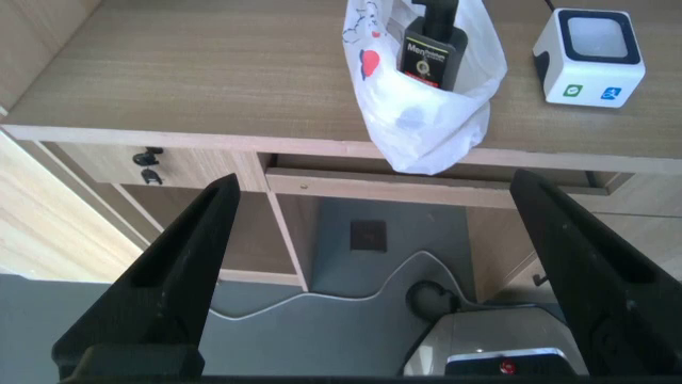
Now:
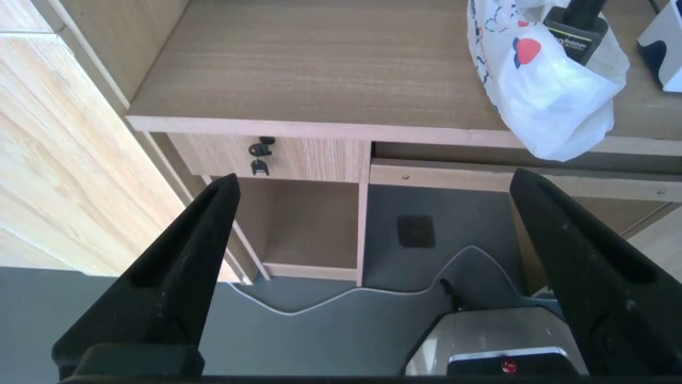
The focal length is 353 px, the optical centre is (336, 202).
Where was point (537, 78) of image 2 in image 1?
[379, 91]
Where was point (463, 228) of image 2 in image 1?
[415, 233]
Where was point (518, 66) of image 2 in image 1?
[364, 78]
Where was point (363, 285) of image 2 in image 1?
[310, 290]
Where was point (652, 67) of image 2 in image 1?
[541, 78]
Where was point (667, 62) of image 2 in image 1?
[549, 73]
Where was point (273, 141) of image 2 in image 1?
[161, 151]
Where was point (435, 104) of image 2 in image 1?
[314, 114]
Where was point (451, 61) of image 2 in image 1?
[343, 70]
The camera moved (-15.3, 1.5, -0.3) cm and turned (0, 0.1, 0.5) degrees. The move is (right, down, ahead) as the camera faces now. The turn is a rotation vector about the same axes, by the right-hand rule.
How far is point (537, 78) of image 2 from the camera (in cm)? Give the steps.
In image 1: (379, 91)
Lens distortion: small
Without the rotation = (379, 91) rotated by (0, -0.1, -0.5) degrees = (377, 91)
Disparity in x = 377 - 537 = -160 px
Pixels from centre = 377 - 336 = 41 px
Depth = (focal length × move right - pixels from centre × move ahead) / disparity = (353 × (-15.3) - 41 × (-0.3)) / (-160) = (-5400.9 - (-12.3)) / (-160) = -5388.6 / (-160) = 33.7 cm
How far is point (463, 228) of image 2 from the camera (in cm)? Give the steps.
In image 1: (415, 233)
Lens distortion: small
Without the rotation = (415, 233) rotated by (0, -0.1, -0.5) degrees = (415, 232)
Disparity in x = 415 - 463 = -48 px
Pixels from centre = 415 - 336 = 79 px
Depth = (focal length × move right - pixels from centre × move ahead) / disparity = (353 × (-15.3) - 79 × (-0.3)) / (-48) = (-5400.9 - (-23.7)) / (-48) = -5377.2 / (-48) = 112.0 cm
